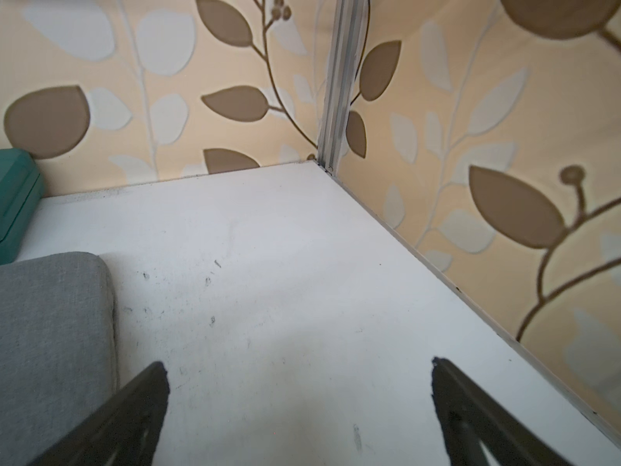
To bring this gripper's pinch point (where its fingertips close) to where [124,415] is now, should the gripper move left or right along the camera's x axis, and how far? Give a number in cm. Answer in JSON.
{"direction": "left", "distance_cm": 4.5}

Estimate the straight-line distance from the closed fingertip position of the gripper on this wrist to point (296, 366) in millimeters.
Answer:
144

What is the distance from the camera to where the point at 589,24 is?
0.702 feet

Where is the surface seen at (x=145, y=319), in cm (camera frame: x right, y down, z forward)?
(-15.7, 7.7, 23.6)

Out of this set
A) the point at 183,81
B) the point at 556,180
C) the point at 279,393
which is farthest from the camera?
the point at 183,81

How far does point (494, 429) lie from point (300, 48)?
1.677 feet

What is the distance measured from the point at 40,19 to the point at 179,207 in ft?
0.83

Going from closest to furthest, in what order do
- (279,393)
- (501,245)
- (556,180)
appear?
(279,393) < (556,180) < (501,245)

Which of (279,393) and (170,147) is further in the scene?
(170,147)

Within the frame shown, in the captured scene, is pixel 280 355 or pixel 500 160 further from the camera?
pixel 500 160

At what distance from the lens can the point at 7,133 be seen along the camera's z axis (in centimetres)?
30.8

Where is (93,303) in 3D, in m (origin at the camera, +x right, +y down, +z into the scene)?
(-0.178, 0.054, 0.200)

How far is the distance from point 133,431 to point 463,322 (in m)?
0.32

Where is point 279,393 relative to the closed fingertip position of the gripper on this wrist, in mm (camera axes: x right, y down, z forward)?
(-18, 69, 113)

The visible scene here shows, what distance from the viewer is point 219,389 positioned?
0.20 m

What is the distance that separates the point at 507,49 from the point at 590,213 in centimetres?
15.2

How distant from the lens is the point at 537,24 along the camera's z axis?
0.781 ft

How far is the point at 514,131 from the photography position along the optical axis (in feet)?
0.85

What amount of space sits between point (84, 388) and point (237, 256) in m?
0.18

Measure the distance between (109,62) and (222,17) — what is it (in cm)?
17.4

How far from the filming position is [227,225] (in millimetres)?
366

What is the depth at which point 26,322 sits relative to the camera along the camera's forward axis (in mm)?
178

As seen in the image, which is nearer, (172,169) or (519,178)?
(519,178)

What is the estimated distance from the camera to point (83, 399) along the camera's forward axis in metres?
0.15

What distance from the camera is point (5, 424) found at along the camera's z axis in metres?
0.14

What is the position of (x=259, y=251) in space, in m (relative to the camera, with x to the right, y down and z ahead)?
(-0.066, 0.022, 0.332)

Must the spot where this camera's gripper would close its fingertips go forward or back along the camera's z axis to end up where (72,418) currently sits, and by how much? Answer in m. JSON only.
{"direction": "forward", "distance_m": 0.047}
